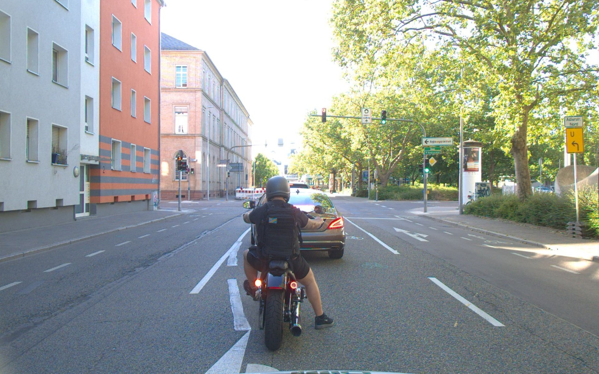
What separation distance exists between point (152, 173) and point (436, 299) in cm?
2511

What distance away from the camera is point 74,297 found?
23.4ft

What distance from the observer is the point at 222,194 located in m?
60.5

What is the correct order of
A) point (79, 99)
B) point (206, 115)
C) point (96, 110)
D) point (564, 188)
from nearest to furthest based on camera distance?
1. point (564, 188)
2. point (79, 99)
3. point (96, 110)
4. point (206, 115)

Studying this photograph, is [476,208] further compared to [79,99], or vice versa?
[476,208]

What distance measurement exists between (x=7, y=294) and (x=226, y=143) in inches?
2255

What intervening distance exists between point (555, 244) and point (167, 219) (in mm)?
16650

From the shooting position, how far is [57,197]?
1777cm

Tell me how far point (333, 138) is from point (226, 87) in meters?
16.3

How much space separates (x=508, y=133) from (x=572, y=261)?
1400 centimetres

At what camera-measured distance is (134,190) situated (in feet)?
86.4

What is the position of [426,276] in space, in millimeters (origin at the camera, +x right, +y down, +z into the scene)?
(2105, 1525, 8665)

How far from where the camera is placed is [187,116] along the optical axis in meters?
48.4

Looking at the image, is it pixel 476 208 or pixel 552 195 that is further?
pixel 476 208

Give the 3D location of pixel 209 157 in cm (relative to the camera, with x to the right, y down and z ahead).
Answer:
(-1005, -271, 5357)

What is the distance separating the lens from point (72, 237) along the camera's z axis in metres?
14.6

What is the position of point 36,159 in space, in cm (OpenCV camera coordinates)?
(-879, -78, 1653)

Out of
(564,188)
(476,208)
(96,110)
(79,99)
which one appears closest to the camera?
(564,188)

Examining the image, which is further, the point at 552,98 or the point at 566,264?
the point at 552,98

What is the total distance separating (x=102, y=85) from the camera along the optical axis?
21950 millimetres

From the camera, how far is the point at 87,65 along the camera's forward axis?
20.5m

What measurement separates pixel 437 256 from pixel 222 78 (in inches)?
2015

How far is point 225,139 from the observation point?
207 feet
